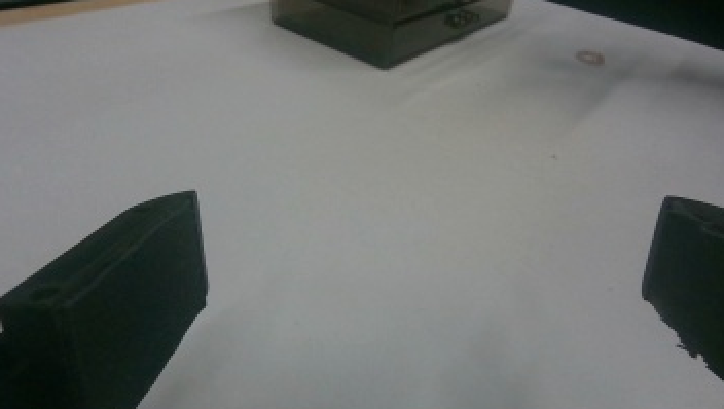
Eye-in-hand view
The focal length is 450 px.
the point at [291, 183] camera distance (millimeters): 233
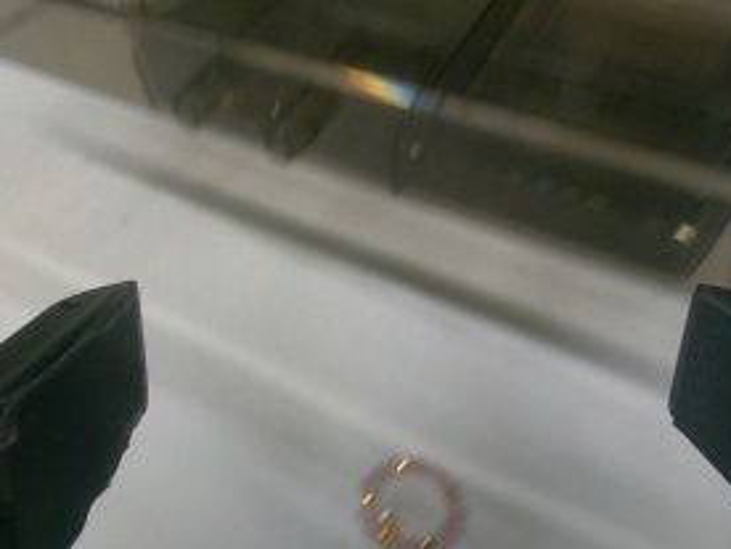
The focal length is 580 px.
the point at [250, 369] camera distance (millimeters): 183
